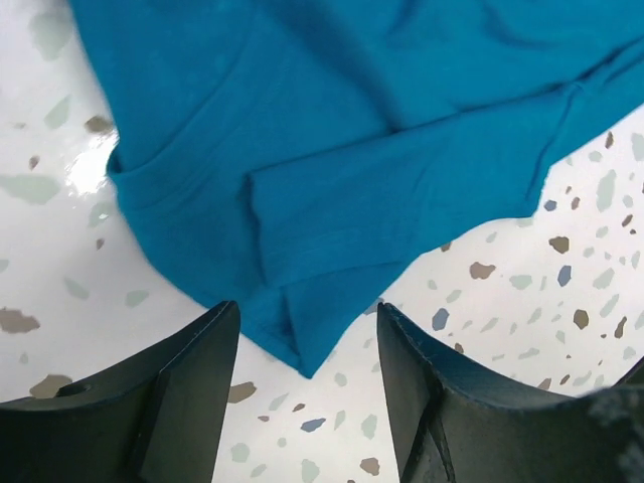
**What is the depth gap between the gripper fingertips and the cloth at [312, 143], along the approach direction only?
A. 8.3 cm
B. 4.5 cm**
A

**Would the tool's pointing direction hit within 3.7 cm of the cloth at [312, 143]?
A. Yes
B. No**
A

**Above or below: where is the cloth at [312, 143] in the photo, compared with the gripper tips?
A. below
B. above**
B

